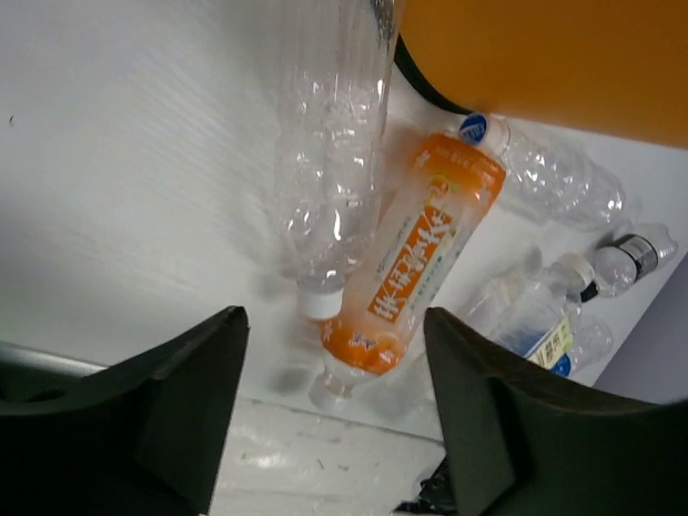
Q1. What's the depth to the spot at pixel (x=565, y=238)? Round it. Say it as you would aloud.
A1. Forty-nine centimetres

Q2. Tell me how far into the scene the orange bottle at (x=426, y=259) sits, measured from the camera. Round it. Say it as you would aloud.
A2. Twenty-nine centimetres

Q3. Find the distance between the spot at pixel (x=483, y=447) and the camera. Round it. Say it as you would aloud.
A3. Eight centimetres

Q4. Depth of the spot at pixel (x=556, y=388) from the viewer? Round it. Say it as you would aloud.
A4. Eight centimetres

Q5. closest to cam between the spot at pixel (x=120, y=134) and the spot at pixel (x=258, y=331)?
A5. The spot at pixel (x=120, y=134)

